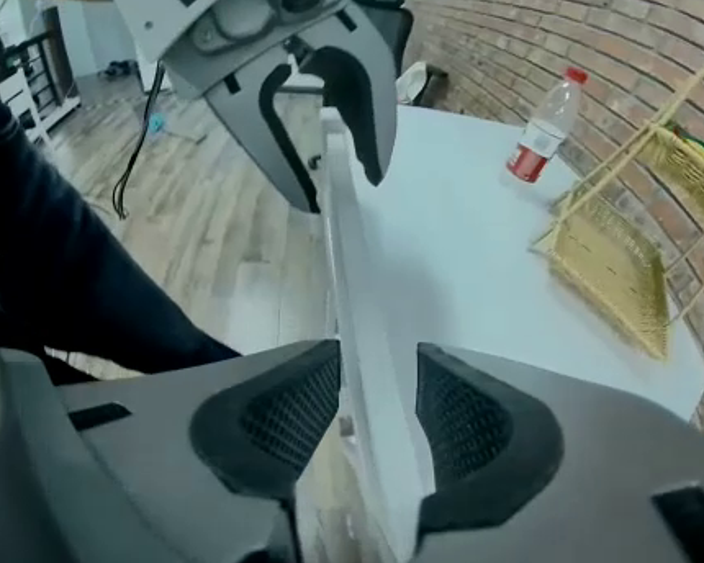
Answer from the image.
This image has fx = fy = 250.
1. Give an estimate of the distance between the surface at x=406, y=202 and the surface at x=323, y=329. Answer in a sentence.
I get 733 millimeters.
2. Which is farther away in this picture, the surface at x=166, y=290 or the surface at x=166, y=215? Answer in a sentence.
The farther one is the surface at x=166, y=215.
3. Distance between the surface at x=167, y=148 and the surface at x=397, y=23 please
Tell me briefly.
Best guess: 1708 millimeters.
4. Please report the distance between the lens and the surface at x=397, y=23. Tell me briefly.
907 millimeters.
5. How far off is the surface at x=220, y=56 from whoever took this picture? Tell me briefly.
About 86 millimeters.
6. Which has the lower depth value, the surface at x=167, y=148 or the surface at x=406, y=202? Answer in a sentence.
The nearer one is the surface at x=406, y=202.
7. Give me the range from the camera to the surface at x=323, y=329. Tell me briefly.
Roughly 964 millimeters.
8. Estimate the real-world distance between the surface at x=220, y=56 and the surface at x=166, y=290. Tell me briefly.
Looks like 1128 millimeters.
